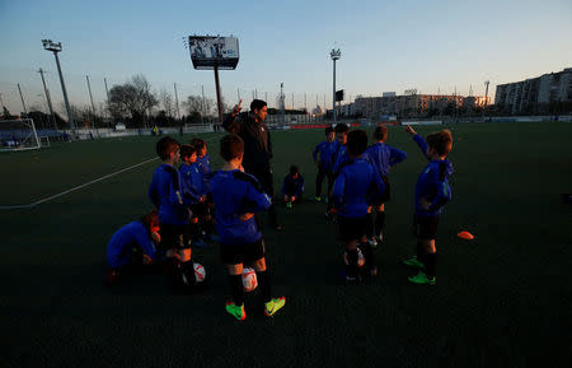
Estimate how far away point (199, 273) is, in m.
3.064
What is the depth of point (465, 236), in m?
4.070
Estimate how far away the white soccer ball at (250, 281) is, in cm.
291.8
